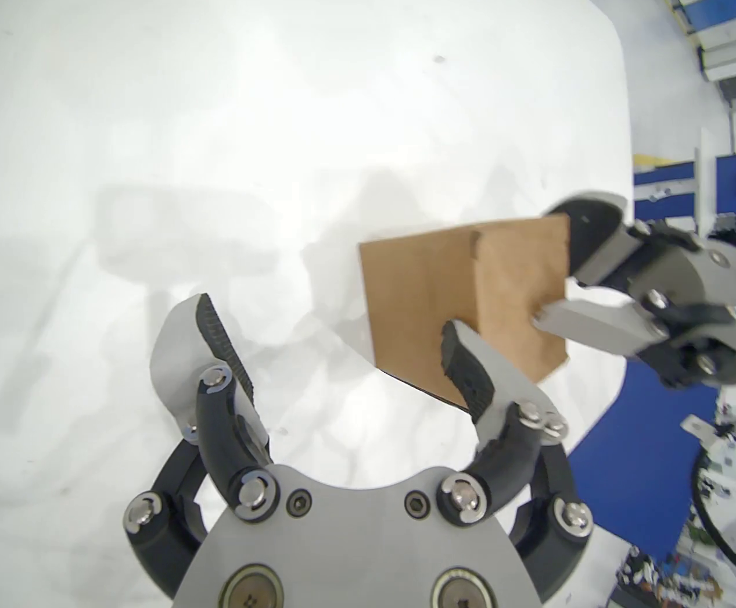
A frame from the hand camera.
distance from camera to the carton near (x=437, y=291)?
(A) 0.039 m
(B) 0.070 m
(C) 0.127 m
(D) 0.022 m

(C)

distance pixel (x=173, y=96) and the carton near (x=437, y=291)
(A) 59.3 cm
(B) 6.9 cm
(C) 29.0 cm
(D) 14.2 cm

(D)

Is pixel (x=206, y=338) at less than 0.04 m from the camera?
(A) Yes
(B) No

(B)

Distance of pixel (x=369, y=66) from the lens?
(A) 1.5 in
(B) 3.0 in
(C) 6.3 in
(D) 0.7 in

(C)

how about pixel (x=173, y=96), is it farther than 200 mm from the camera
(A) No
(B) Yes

(A)

